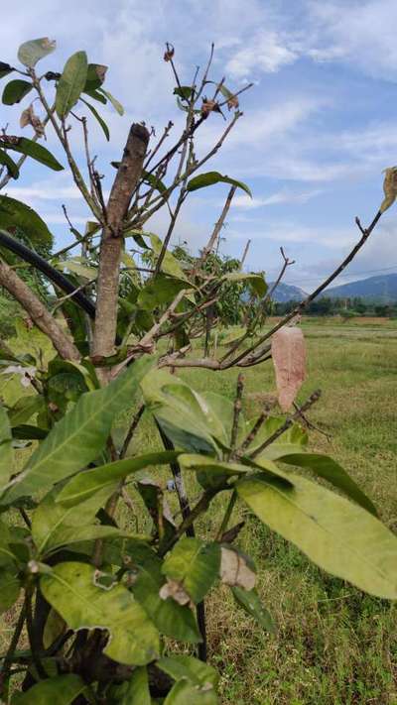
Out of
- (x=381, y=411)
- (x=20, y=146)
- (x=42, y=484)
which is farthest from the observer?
(x=381, y=411)

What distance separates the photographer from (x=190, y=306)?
4.03 feet

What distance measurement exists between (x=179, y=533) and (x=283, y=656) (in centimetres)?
164

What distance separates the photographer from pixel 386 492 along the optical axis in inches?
129

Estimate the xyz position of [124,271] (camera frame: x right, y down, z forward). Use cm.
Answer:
(-11, -13, 85)

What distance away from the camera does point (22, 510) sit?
0.62m

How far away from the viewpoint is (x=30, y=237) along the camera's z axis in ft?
2.67

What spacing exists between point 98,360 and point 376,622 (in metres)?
1.90

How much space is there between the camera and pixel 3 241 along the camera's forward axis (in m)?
0.61

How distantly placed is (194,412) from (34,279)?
418mm

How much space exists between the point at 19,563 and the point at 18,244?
0.34 m

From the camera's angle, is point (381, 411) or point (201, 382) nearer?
point (381, 411)

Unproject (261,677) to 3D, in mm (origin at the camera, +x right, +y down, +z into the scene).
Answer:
(197, 1017, 1718)

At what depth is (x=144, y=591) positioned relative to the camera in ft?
1.39

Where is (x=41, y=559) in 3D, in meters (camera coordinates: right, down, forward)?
(-0.13, 0.17, 0.44)

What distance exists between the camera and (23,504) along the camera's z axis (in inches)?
22.5

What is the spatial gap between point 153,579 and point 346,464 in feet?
12.1

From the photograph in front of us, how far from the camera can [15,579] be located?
435 mm

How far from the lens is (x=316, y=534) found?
1.14 ft

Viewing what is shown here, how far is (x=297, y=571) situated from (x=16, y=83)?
7.21 feet

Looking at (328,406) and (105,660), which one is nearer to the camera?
(105,660)

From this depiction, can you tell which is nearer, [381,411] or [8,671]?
[8,671]

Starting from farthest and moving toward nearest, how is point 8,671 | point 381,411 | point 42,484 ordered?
point 381,411, point 8,671, point 42,484
